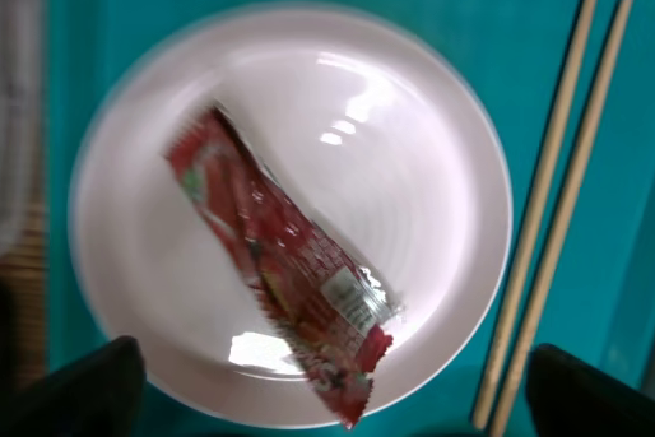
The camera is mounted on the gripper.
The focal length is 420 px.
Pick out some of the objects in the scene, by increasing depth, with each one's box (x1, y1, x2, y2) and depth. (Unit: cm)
- white plate: [70, 6, 512, 428]; 18.8 cm
- red snack packet: [167, 108, 395, 428]; 19.1 cm

